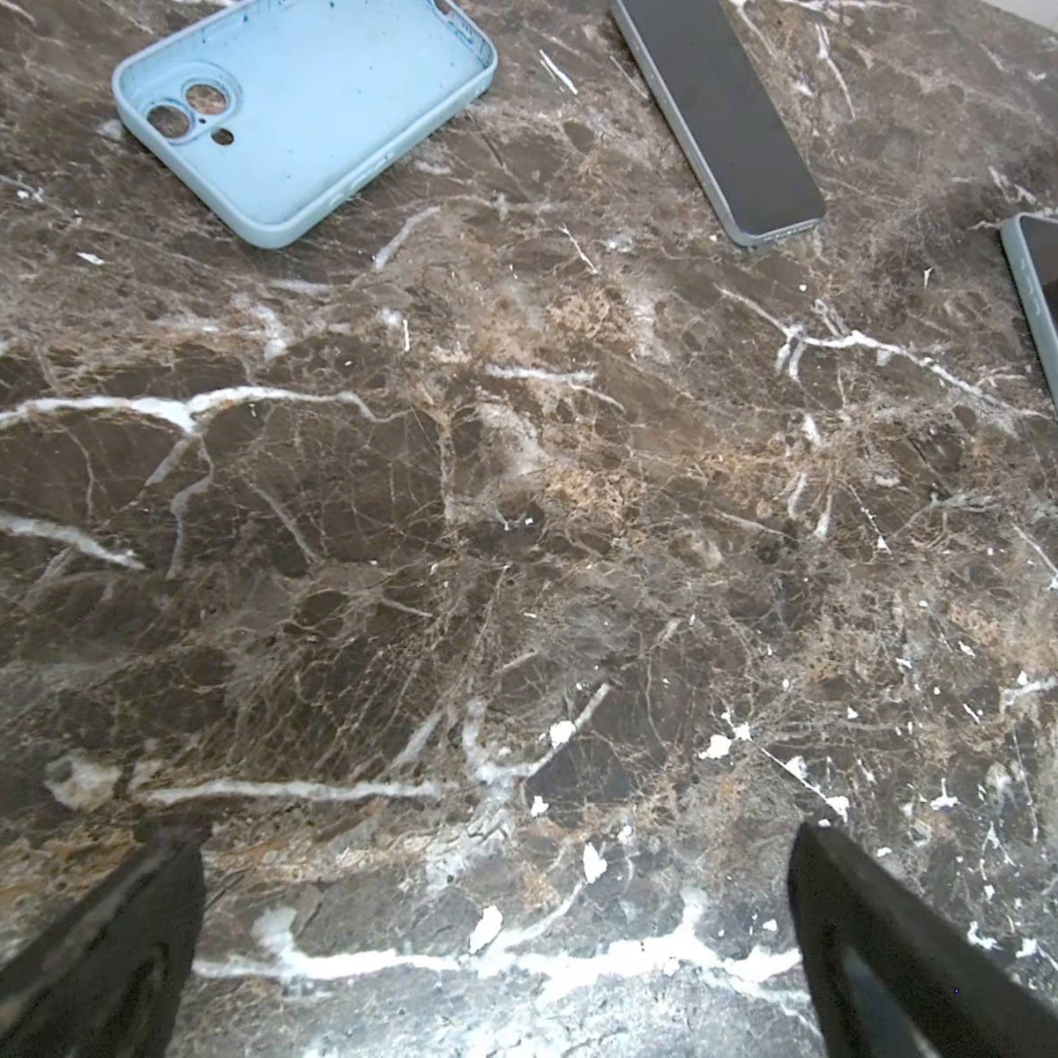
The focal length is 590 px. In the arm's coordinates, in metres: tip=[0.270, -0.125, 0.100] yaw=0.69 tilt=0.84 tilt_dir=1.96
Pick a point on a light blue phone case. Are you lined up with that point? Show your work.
Light blue phone case: at (308, 90)
Going straight down, the gripper lands at: (395, 815)
Offset right in the image: about -0.047 m
Offset up in the image: about 0.249 m
Image right, in the arm's axes = (cos(yaw), sin(yaw)) = (cos(0.69), sin(0.69)) = (0.771, 0.637)
Image up, in the arm's axes = (-sin(yaw), cos(yaw)) = (-0.637, 0.771)
Move = offset right * image right + offset up * image up = -0.047 * (0.771, 0.637) + 0.249 * (-0.637, 0.771) = (-0.195, 0.162) m
Goal = tip + move = (0.270, -0.125) + (-0.195, 0.162) = (0.075, 0.037) m
Length of the move = sqrt((-0.195)^2 + 0.162^2) = 0.254 m
Lined up (within 0.02 m)? 0.254 >= 0.02, so no
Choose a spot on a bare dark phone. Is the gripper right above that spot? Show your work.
Bare dark phone: at (690, 56)
Going straight down, the gripper lands at: (395, 815)
Offset right in the image: about 0.137 m
Offset up in the image: about 0.338 m
Image right, in the arm's axes = (cos(yaw), sin(yaw)) = (cos(0.69), sin(0.69)) = (0.771, 0.637)
Image up, in the arm's axes = (-sin(yaw), cos(yaw)) = (-0.637, 0.771)
Move = offset right * image right + offset up * image up = 0.137 * (0.771, 0.637) + 0.338 * (-0.637, 0.771) = (-0.110, 0.348) m
Goal = tip + move = (0.270, -0.125) + (-0.110, 0.348) = (0.160, 0.223) m
Length of the move = sqrt((-0.110)^2 + 0.348^2) = 0.365 m
Lined up (within 0.02 m)? 0.365 >= 0.02, so no
